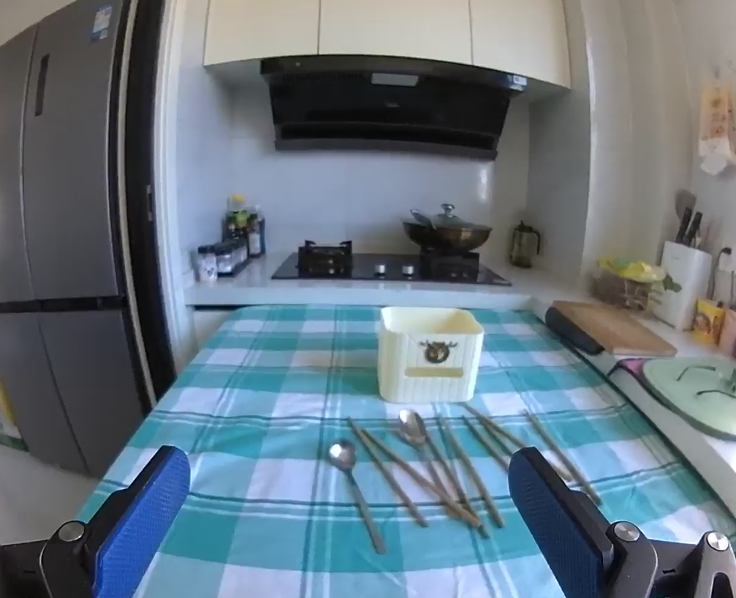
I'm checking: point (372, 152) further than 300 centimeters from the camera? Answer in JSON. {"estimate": false}
